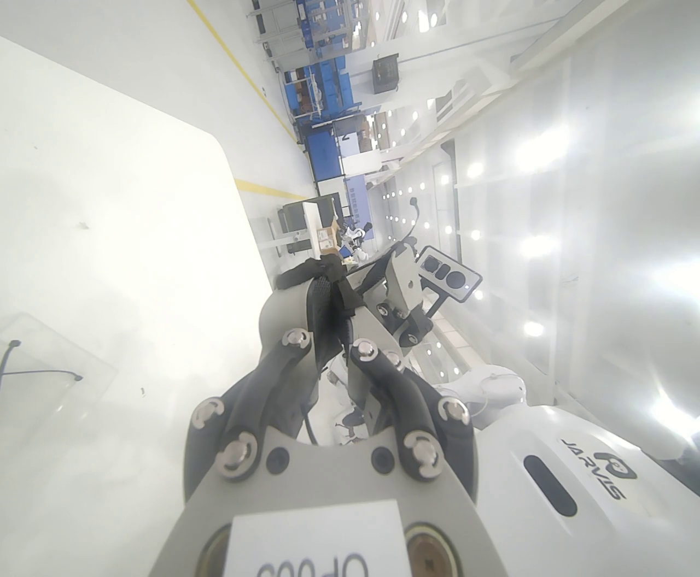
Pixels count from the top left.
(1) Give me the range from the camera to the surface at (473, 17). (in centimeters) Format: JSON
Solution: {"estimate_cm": 399.4}
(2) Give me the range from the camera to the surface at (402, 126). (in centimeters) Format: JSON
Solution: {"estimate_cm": 604.0}
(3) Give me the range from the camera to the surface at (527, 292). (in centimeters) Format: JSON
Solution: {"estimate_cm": 453.7}
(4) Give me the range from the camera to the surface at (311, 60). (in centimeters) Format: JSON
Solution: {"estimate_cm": 432.8}
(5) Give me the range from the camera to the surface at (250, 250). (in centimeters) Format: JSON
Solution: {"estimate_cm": 70.7}
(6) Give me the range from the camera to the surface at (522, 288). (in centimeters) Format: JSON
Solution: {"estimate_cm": 461.8}
